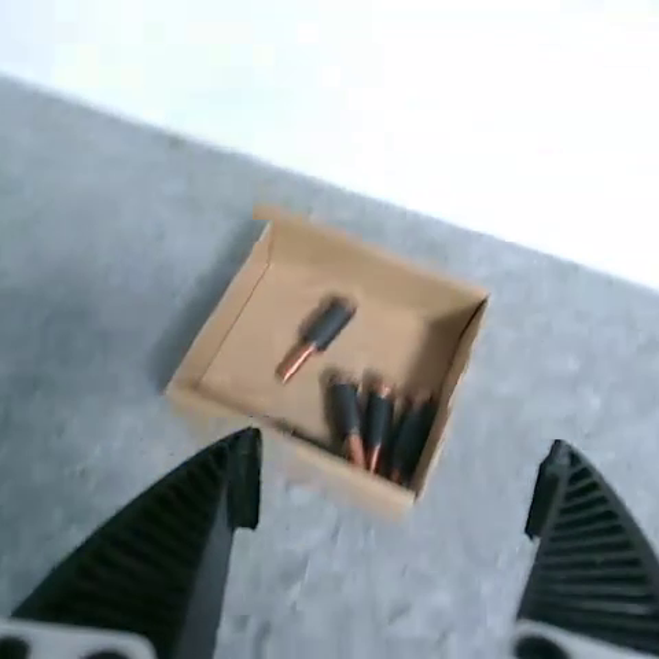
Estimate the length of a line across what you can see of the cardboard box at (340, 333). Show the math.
Actual size ≈ 15.2 cm
Endpoints: (285, 463), (377, 249)
Size in the image = √((377 − 285)² + (463 − 249)²) = 233 px
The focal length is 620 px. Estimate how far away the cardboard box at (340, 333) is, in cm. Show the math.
Distance from the camera = focal length × actual size ÷ size in the image = 620 × 15.2 ÷ 233 = 40.4 cm
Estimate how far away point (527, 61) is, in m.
0.372
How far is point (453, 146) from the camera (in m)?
0.443
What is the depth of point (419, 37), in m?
0.383
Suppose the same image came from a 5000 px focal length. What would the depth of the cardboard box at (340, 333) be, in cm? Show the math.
Distance from the camera = focal length × actual size ÷ size in the image = 5000 × 15.2 ÷ 233 = 326.2 cm
